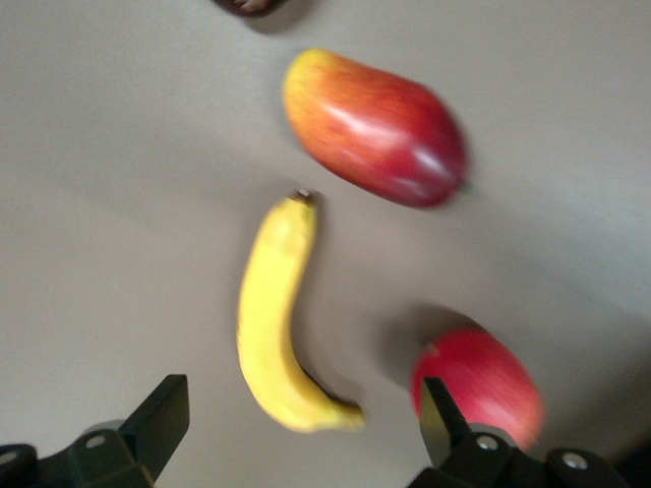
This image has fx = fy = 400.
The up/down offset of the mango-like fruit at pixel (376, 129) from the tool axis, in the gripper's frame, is 0.121 metres up.
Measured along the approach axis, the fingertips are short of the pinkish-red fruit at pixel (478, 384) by 0.064 metres.
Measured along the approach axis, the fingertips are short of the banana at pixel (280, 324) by 0.113 metres.
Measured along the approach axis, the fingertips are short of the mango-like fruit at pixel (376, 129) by 0.055 metres.
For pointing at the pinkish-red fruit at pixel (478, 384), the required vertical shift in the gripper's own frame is down.
